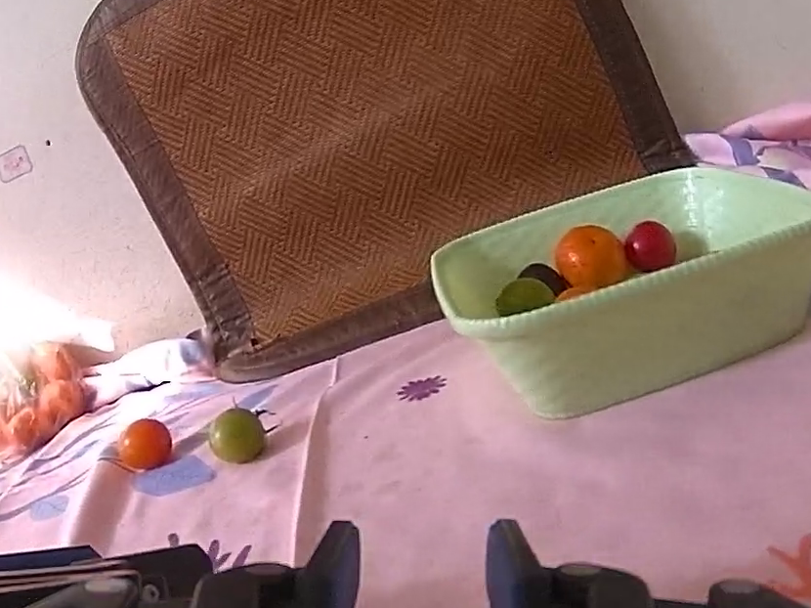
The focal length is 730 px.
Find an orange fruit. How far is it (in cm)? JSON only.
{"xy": [590, 257], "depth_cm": 38.1}
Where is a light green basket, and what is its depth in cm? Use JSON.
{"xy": [601, 368], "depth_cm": 27.8}
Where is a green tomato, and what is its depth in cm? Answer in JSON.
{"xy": [237, 438], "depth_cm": 35.4}
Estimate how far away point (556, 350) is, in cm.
27.2
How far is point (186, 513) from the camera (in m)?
0.33
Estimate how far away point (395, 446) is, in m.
0.32
